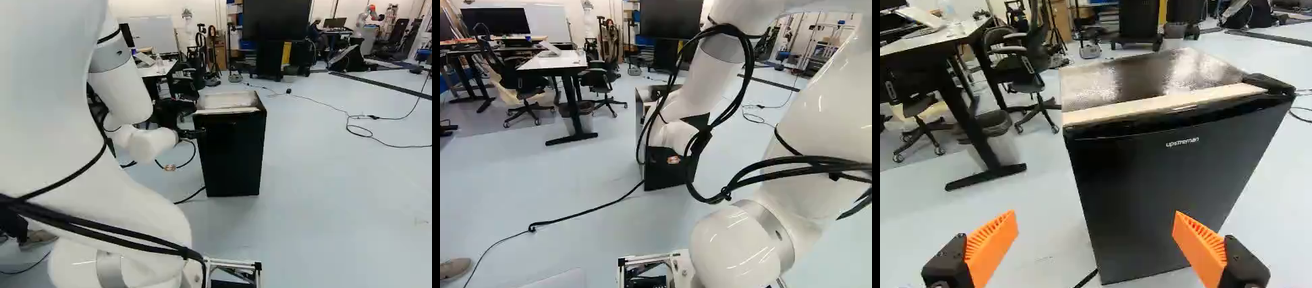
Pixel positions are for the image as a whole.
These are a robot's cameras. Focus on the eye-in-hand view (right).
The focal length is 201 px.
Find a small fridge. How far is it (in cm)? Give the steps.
Pixel: (1174, 188)
Edges: (1075, 178), (1272, 138)
Size in pixels = √((1272 − 1075)² + (178 − 138)²) = 201 px
Physical size ≈ 45.8 cm
Depth = focal length × physical size ÷ size in pixels = 201 × 45.8 ÷ 201 = 45.8 cm
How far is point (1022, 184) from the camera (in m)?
1.41
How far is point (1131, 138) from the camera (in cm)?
39.0
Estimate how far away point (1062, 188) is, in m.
1.35
